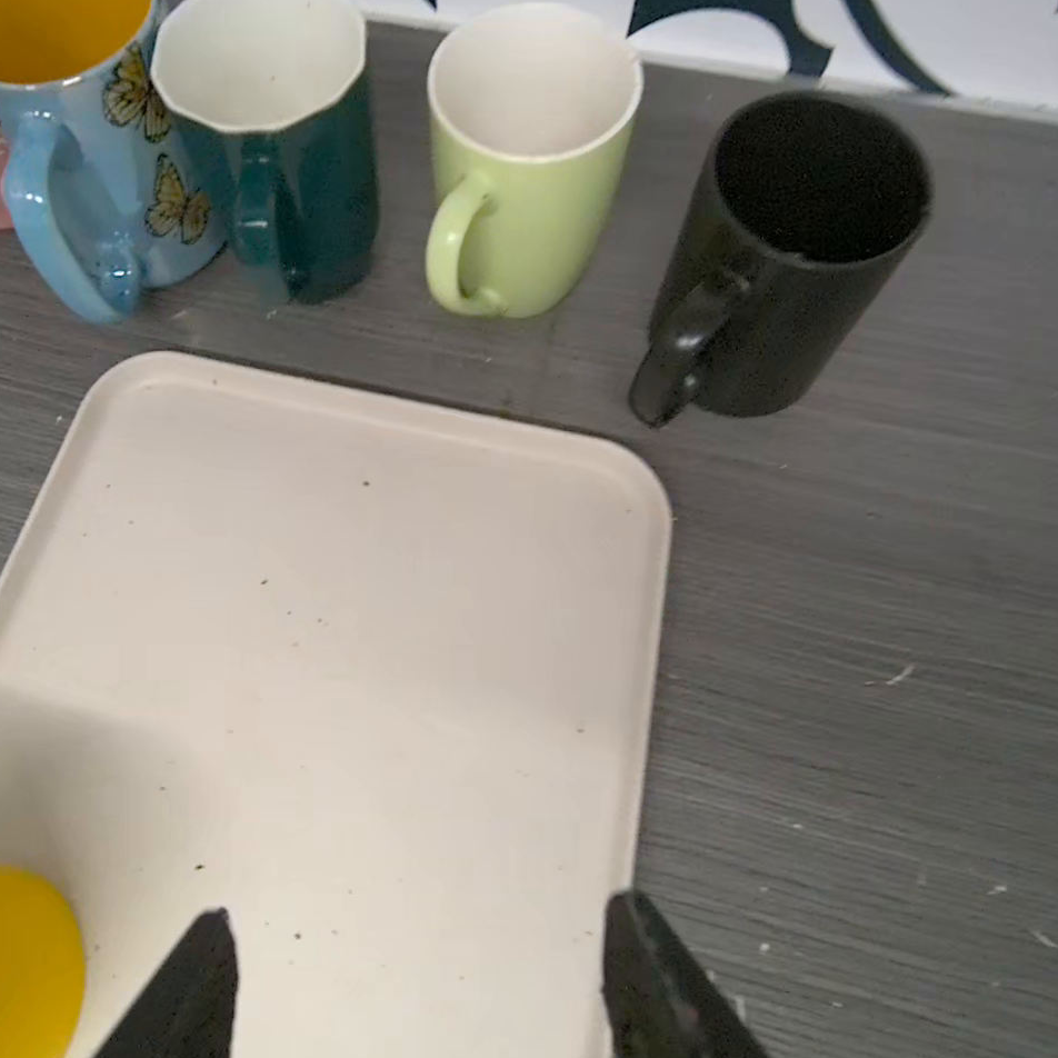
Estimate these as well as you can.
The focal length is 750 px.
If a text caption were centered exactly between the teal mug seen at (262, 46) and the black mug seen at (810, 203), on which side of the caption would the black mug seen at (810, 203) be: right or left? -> Right.
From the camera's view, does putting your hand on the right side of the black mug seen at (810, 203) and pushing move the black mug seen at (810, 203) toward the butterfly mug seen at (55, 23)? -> Yes.
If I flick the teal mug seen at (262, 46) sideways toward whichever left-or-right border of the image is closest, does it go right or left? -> Left.
